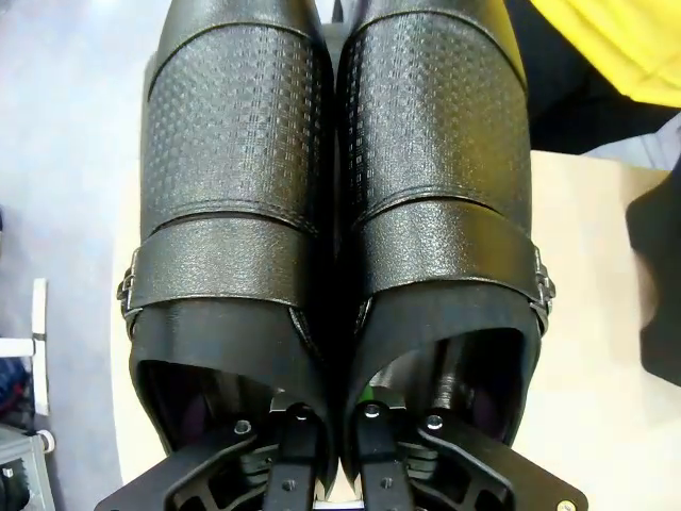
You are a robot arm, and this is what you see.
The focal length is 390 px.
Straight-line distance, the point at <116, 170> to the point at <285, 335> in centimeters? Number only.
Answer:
146.4
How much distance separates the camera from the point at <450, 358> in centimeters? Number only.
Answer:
13.2
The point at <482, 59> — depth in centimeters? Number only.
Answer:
11.4
